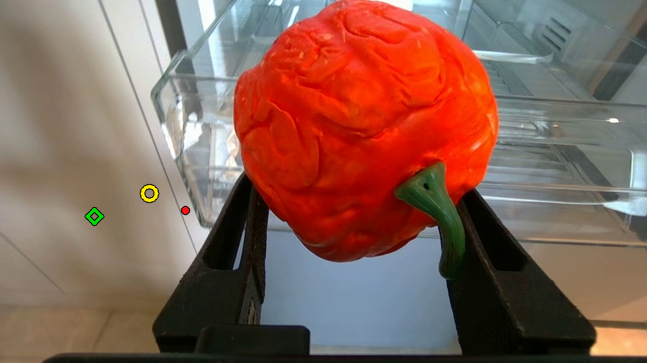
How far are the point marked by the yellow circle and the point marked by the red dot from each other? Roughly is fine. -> 8 cm.
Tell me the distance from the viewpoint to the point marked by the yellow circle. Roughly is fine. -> 66 cm.
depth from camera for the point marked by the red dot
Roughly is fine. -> 70 cm.
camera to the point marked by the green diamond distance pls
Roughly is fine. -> 71 cm.
